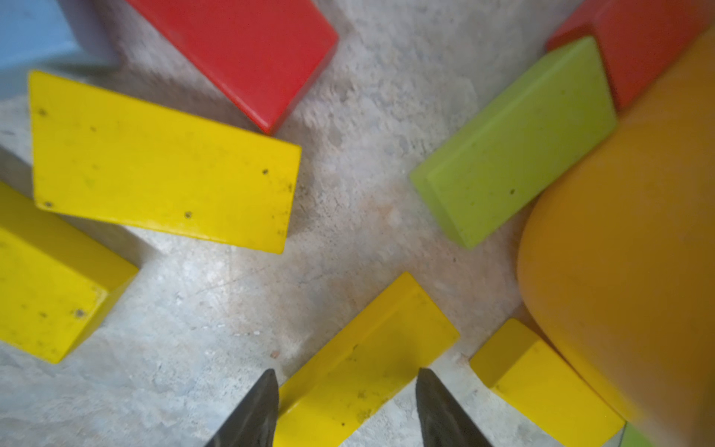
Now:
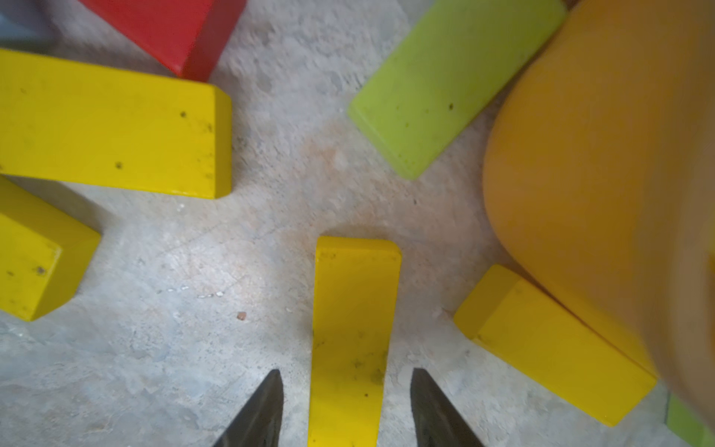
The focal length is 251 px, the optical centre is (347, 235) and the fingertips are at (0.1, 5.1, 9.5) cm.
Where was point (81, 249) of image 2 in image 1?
[121, 286]
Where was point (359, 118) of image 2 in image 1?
[430, 190]
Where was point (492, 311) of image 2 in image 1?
[511, 365]
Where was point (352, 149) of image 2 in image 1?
[407, 208]
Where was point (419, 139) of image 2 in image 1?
[481, 216]
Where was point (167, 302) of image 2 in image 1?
[200, 338]
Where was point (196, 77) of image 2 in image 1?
[275, 129]
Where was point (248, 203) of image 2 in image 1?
[299, 249]
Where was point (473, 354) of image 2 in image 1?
[480, 393]
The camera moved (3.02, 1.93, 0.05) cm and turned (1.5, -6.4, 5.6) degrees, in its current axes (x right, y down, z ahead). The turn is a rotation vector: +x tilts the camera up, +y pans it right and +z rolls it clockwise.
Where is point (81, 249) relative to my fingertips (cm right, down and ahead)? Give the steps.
Same point in image 1: (121, 286)
Lens distortion: small
Corrected for the turn = (121, 286) rotated by (-1.5, 6.4, -5.6) degrees = (172, 307)
Shift in x = 172 − 81 = 91 px
Pixels from centre = 172 − 347 = -175 px
Depth = (focal length × move right − pixels from centre × move ahead) / shift = (251 × 3.02 − (-175) × 0.05) / 91 = (758.02 − (-8.75)) / 91 = 766.77 / 91 = 8.4 cm
Right of the camera = (x − centre x) × depth / focal length = (81 − 347) × 8.4 / 251 = -8.9 cm
Down from the camera = (y − centre y) × depth / focal length = (249 − 235) × 8.4 / 251 = 0.5 cm
Offset = (right, down, depth) − fingertips = (-8.9, 0.5, 8.4) − (0.1, 5.1, 9.5) = (-9.0, -4.6, -1.1) cm
Between the fingers? no
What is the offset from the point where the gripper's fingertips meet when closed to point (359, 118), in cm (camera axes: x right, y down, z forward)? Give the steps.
Same point in image 1: (430, 190)
Lens distortion: small
Corrected for the turn = (430, 190) rotated by (-1.5, 6.4, -5.6) degrees = (457, 185)
Shift in x = 457 − 359 = 98 px
Pixels from centre = 457 − 347 = 110 px
Depth = (focal length × move right − pixels from centre × move ahead) / shift = (251 × 3.02 − 110 × 0.05) / 98 = (758.02 − 5.5) / 98 = 752.52 / 98 = 7.7 cm
Right of the camera ≈ 0.4 cm
Down from the camera ≈ -3.3 cm
Offset = (right, down, depth) − fingertips = (0.4, -3.3, 7.7) − (0.1, 5.1, 9.5) = (0.3, -8.4, -1.8) cm
Between the fingers? no
